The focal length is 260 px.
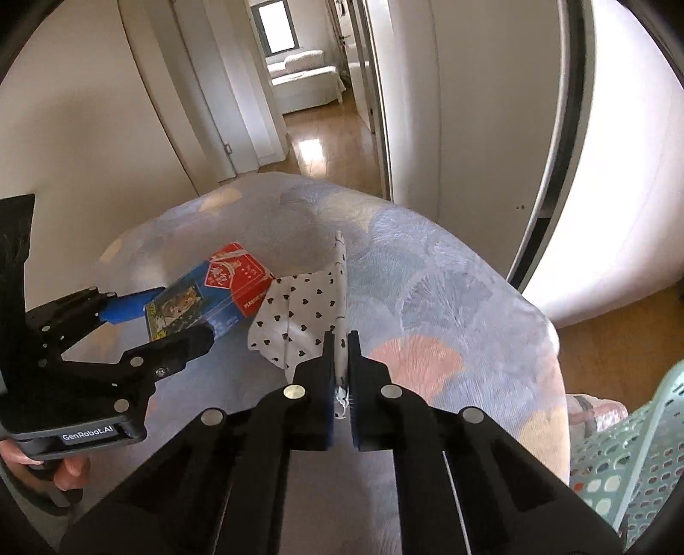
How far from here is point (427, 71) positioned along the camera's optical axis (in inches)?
23.64

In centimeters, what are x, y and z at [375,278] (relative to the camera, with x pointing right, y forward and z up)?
(2.1, 16.4, -0.1)

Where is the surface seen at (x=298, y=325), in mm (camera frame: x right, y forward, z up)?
(-23, 136, -26)

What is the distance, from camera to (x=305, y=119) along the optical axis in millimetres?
2778

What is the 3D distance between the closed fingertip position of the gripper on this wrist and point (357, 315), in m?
0.028

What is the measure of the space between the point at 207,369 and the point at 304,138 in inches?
105.73

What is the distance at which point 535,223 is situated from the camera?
1.199 feet

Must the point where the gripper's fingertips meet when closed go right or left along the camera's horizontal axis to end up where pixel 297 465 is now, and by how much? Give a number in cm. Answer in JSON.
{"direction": "left", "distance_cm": 2.3}

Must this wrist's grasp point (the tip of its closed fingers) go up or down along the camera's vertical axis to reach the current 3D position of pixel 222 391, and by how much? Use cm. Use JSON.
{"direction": "down", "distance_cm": 3.3}

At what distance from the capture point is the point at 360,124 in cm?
235.4

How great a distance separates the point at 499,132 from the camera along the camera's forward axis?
0.398 metres

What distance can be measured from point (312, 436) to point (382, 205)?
17.7cm

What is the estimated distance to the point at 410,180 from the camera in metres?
0.933

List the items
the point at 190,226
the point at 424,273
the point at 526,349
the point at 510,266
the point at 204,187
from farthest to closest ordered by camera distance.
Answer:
1. the point at 204,187
2. the point at 510,266
3. the point at 190,226
4. the point at 424,273
5. the point at 526,349

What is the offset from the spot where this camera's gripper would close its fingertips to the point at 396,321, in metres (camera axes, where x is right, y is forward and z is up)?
(0.030, 0.016, 0.012)

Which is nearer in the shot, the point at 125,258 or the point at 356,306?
the point at 356,306

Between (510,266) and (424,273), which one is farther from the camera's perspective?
(510,266)

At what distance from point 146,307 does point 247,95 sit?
2.144 meters

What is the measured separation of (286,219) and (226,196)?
9.7 cm

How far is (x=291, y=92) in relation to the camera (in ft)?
9.145

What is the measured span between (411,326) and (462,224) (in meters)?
0.732

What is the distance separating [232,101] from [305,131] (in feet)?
3.337

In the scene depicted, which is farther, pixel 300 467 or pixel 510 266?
pixel 510 266

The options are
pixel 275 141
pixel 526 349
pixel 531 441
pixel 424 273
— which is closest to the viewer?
pixel 531 441

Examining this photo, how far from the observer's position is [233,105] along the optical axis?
1642 millimetres

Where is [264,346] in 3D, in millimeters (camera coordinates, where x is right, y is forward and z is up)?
(-41, 135, -37)

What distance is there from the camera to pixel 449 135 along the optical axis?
0.694 meters
